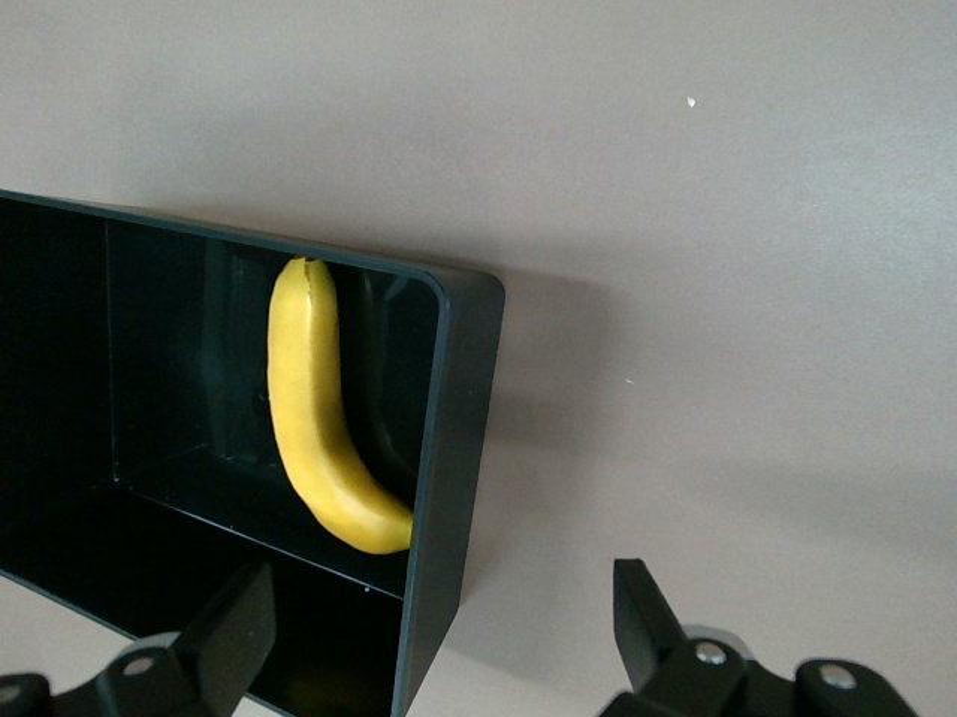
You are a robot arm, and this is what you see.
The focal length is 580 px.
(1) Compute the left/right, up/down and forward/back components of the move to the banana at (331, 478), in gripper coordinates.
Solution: left: 7.5 cm, down: 2.9 cm and forward: 17.0 cm
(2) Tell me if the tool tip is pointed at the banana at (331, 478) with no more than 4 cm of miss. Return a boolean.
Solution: false
